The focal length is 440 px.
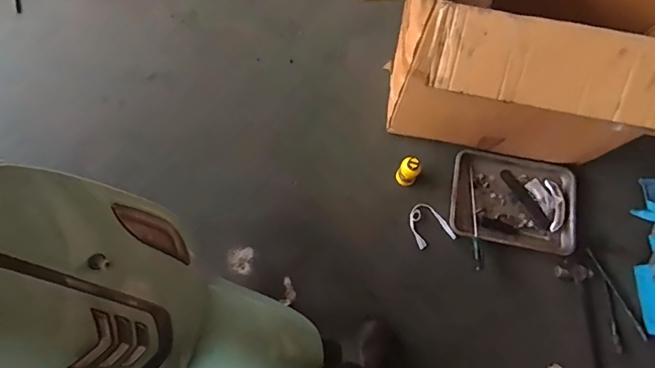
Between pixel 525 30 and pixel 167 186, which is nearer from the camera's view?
pixel 525 30

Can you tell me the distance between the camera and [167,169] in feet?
4.763

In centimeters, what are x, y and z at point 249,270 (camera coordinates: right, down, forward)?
(-24.1, 26.1, 139.2)

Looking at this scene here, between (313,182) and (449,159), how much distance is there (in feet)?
1.512

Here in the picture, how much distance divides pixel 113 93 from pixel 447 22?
115.0cm

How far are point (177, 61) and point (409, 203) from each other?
3.011 feet

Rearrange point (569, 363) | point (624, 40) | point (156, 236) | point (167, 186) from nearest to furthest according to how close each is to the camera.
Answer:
1. point (156, 236)
2. point (624, 40)
3. point (569, 363)
4. point (167, 186)

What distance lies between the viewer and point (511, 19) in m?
0.821

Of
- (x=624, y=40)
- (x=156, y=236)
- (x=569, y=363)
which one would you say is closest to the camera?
(x=156, y=236)

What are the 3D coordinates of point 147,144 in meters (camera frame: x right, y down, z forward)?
(-0.586, -0.131, 1.435)

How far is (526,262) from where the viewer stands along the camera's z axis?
138.6 centimetres

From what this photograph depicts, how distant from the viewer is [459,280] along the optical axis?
1.337m

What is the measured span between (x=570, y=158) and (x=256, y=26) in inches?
44.13

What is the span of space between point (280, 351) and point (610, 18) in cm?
116.7

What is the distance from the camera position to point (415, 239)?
1.424 meters

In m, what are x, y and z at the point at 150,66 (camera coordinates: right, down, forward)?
(-0.609, -0.405, 1.493)

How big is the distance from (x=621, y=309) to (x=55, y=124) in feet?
6.022

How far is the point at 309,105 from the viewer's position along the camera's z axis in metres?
1.537

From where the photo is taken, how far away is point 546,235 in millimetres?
1388

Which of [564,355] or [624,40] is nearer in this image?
[624,40]

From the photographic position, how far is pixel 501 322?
1.374 meters

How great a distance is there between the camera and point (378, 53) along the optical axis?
152.2 centimetres

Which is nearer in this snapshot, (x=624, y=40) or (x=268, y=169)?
(x=624, y=40)
